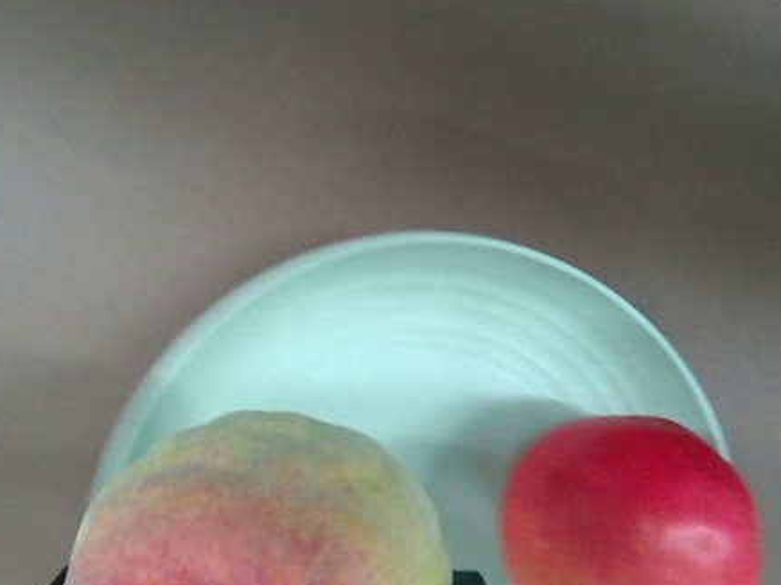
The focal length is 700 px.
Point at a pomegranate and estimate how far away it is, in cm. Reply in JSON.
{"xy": [629, 537], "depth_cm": 20.4}
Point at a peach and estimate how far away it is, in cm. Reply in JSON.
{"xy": [261, 582], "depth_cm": 11.9}
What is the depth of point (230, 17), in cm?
25.1
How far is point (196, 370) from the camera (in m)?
0.24
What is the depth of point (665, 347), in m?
0.25
